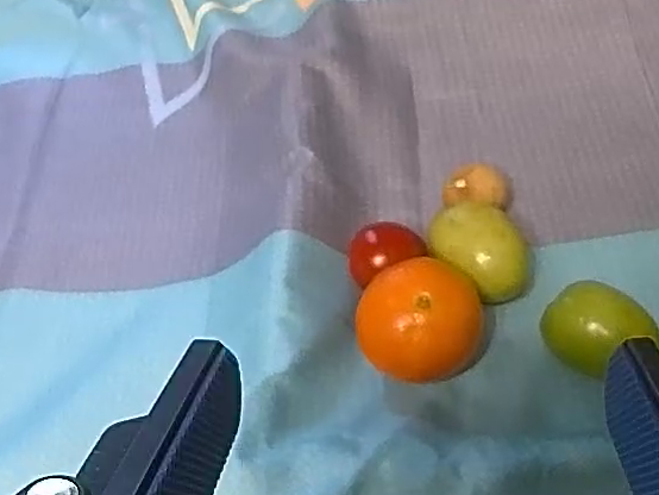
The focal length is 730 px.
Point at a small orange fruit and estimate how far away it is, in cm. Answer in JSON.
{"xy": [416, 320], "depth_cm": 24.7}
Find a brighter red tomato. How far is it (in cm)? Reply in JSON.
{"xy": [383, 245], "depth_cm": 28.7}
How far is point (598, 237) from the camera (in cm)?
30.9
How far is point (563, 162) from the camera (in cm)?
34.0
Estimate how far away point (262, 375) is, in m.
0.244
